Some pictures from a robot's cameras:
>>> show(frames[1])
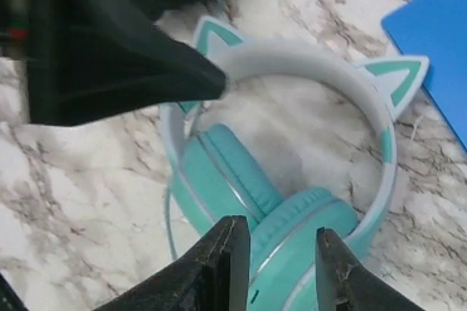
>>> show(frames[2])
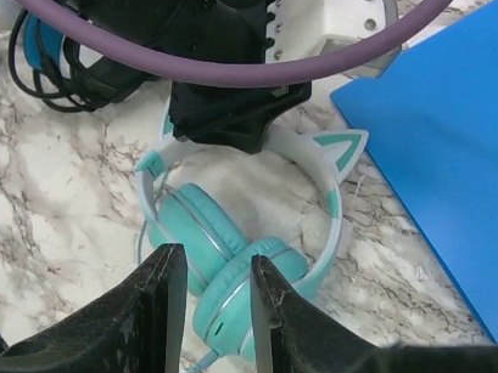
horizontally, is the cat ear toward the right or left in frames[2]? Right
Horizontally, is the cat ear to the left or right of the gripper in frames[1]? Right
